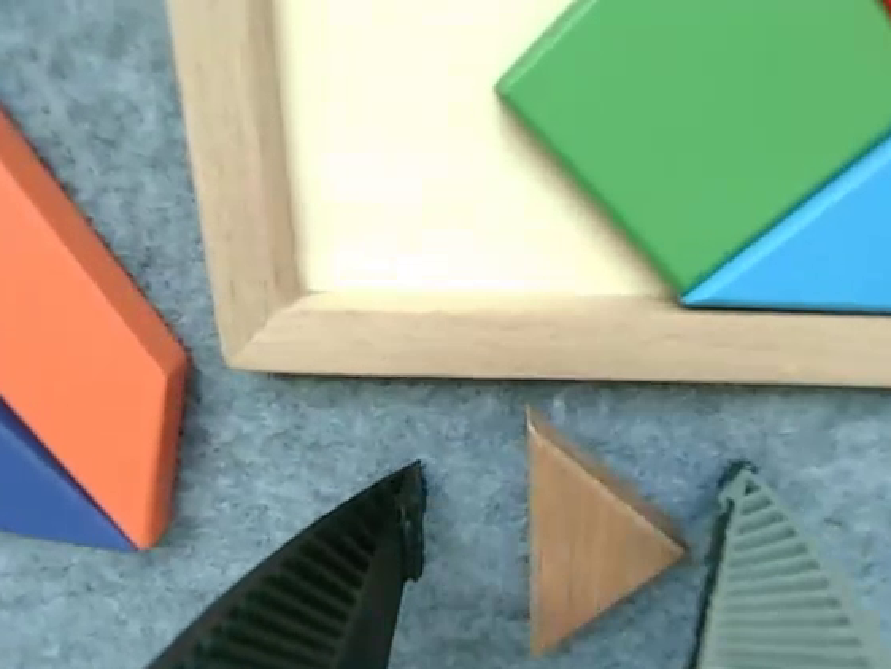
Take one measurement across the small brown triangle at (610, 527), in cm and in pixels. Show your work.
True size ≈ 2.3 cm
Endpoints: (530, 530), (674, 526)
Apparent size = √((674 − 530)² + (530 − 526)²) = 144 px
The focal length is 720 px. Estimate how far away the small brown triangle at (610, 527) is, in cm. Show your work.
Depth = focal length × true size / apparent size = 720 × 2.3 / 144 = 11.5 cm
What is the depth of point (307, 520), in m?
0.124
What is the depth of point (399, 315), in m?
0.099
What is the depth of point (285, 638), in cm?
8.9
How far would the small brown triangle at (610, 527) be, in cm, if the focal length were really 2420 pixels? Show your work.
Depth = focal length × true size / apparent size = 2420 × 2.3 / 144 = 38.7 cm
